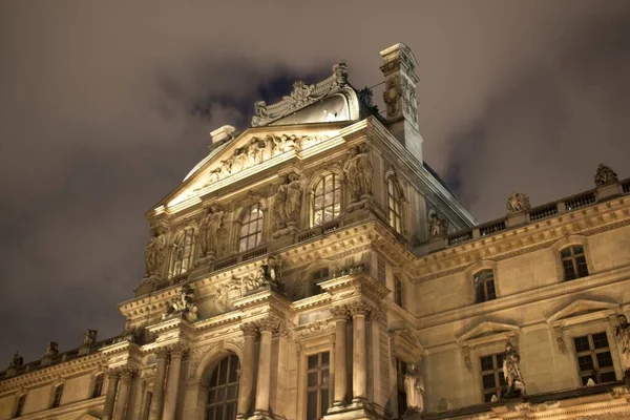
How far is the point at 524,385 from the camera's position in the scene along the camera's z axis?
26.8 metres

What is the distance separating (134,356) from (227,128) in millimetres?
18774

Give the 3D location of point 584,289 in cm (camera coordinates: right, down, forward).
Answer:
(1100, 324, 2962)

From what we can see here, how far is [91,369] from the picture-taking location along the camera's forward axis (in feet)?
151

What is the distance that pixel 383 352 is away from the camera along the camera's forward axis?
30.4 meters

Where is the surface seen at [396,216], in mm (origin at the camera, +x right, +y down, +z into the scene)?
(4087, 343, 36438)

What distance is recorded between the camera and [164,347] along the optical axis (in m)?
34.9

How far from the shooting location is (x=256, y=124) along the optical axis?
4356cm

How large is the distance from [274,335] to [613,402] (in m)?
14.0

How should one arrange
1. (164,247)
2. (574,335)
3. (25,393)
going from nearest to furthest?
(574,335) → (164,247) → (25,393)

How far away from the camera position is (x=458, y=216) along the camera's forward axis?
4322 centimetres

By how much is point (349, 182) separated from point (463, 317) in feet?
27.4

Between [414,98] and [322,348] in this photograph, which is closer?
[322,348]

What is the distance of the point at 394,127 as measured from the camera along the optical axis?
1631 inches

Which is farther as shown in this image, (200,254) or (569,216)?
(200,254)

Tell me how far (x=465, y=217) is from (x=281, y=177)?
42.0 ft

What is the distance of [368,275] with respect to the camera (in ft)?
99.2

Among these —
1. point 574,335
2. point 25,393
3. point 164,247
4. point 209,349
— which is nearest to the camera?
point 574,335

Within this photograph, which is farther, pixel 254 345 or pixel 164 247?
pixel 164 247

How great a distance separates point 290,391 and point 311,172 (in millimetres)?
11489

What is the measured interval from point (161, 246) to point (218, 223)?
456 centimetres

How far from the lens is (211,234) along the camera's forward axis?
38969 mm

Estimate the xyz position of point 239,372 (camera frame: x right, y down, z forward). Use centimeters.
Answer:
(-343, 742, 3319)
